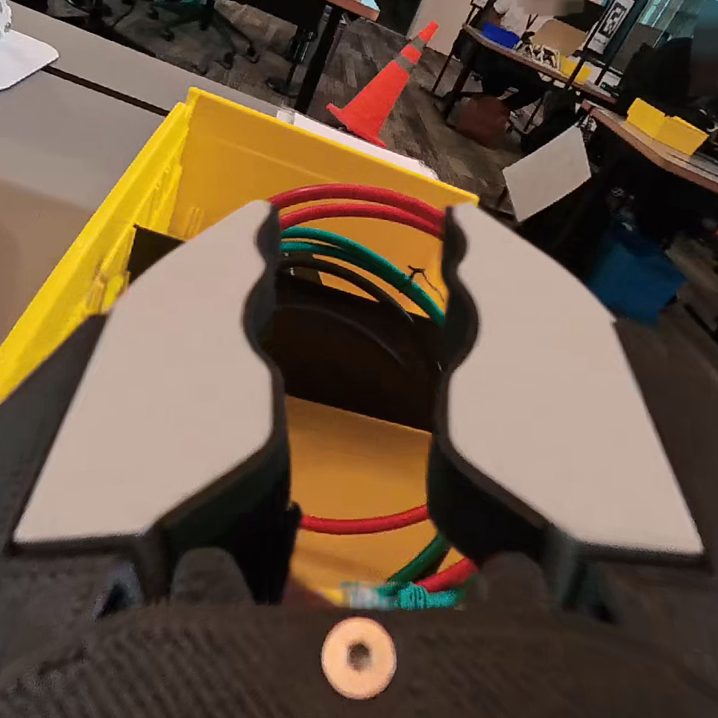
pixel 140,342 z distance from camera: 90 mm.
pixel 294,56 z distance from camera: 3606 mm.
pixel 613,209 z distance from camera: 2603 mm.
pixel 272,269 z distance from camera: 122 mm.
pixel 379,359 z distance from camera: 320 mm.
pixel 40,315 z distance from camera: 173 mm.
